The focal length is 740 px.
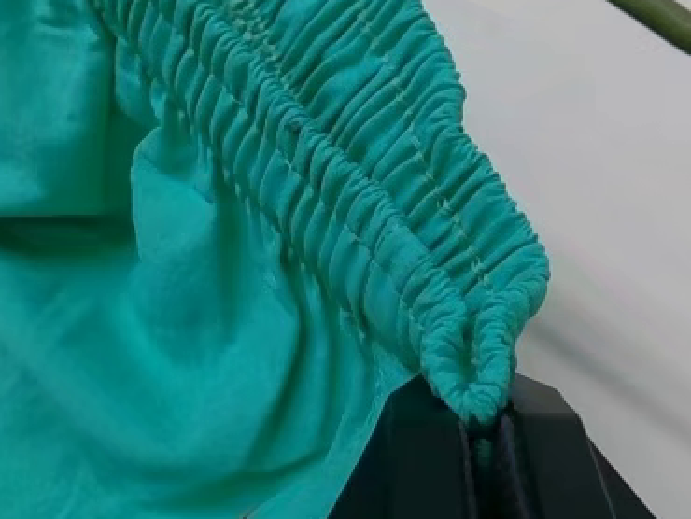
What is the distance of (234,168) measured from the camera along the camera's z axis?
0.12m

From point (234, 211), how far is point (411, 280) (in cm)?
4.6

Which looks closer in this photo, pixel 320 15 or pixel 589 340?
pixel 320 15

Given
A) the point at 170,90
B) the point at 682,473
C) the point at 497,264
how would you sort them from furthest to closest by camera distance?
the point at 682,473
the point at 170,90
the point at 497,264

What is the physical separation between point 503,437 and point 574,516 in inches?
0.46

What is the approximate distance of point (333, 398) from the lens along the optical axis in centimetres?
11.4

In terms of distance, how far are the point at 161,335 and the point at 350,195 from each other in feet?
0.15

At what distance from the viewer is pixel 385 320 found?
0.326 ft

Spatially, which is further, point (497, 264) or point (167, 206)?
point (167, 206)

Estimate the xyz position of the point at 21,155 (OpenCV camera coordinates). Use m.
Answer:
(-0.060, -0.019, 0.143)

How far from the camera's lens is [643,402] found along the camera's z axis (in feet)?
0.65

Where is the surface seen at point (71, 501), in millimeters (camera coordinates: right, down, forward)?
(-45, 40, 120)

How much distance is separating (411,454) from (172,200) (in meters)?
0.08

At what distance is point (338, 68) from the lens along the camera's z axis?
0.11 m

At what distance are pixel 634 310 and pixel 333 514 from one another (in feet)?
0.56

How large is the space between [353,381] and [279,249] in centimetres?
2.5

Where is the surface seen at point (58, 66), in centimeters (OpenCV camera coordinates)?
(-5.3, -3.6, 14.3)

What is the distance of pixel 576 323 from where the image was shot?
21.1cm

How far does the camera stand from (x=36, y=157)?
14.1 centimetres

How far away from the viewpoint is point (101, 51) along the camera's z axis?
14.1 centimetres

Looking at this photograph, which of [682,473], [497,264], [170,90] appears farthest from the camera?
[682,473]

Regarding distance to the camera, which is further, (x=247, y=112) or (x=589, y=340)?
(x=589, y=340)

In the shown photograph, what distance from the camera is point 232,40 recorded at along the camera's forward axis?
0.397 ft
